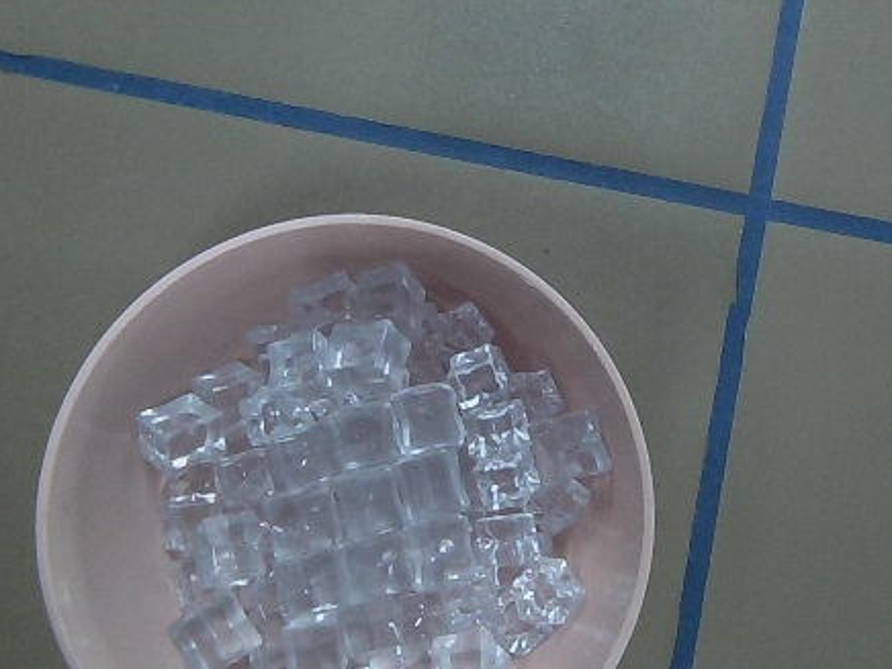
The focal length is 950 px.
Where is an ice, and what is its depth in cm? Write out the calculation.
Location: (213, 633)
Edge pixels: (180, 651), (245, 617)
Apparent size = sqrt((245 - 180)^2 + (651 - 617)^2) = 73 px
Physical size ≈ 2.6 cm
Depth = focal length * physical size / apparent size = 950 * 2.6 / 73 = 33.8 cm
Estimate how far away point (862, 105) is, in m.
0.432
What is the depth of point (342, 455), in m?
0.350
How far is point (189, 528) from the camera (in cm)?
36.2
